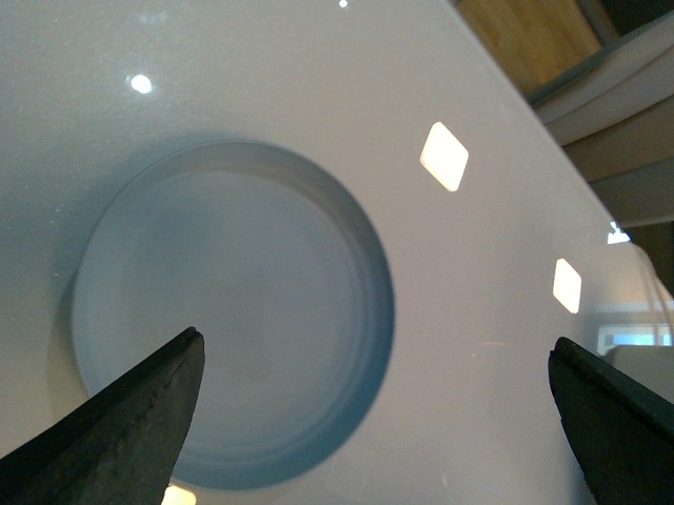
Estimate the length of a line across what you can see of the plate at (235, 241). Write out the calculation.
True size ≈ 20.7 cm
Opposite edges: (118, 194), (356, 427)
Size in the image = sqrt((356 - 118)^2 + (427 - 194)^2) = 333 px
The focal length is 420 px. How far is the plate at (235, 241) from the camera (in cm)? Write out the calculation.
Depth = focal length * true size / size in the image = 420 * 20.7 / 333 = 26.1 cm
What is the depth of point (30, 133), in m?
0.220
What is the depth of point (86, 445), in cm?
6.4
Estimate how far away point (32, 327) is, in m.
0.205
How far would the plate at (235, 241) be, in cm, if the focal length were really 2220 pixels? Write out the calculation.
Depth = focal length * true size / size in the image = 2220 * 20.7 / 333 = 138.0 cm
